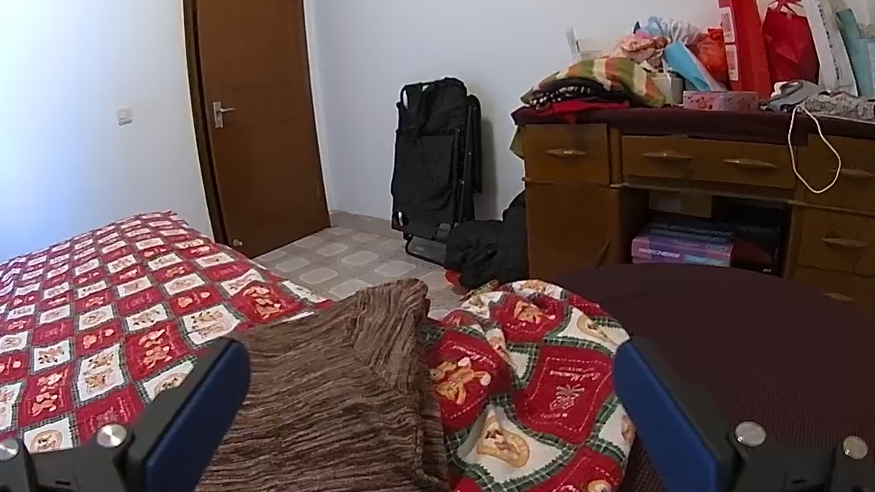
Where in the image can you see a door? <255, 93>
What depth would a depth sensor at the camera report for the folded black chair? approx. 216cm
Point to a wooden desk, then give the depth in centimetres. <714, 172>, 93cm
